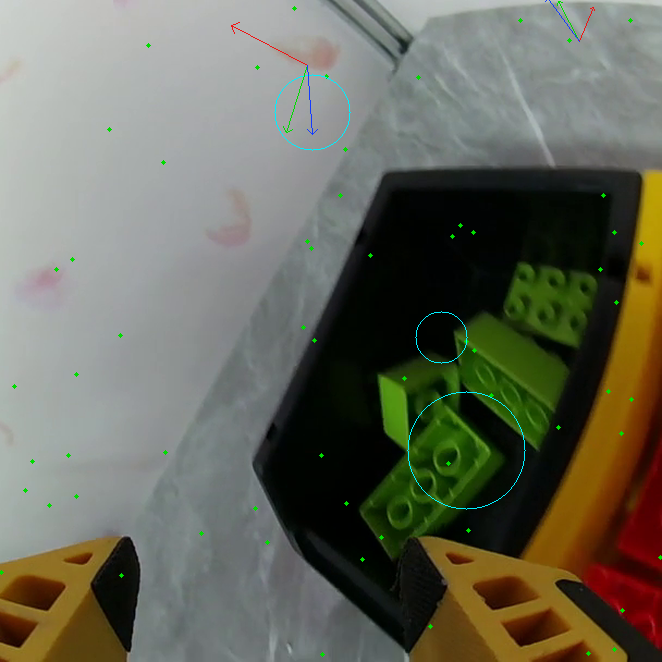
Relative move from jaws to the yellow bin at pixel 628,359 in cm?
8.7 right, 4.1 up, 1.4 forward

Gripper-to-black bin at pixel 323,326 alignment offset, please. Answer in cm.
2.2 right, 0.2 up

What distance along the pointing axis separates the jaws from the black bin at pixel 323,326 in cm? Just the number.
11.0

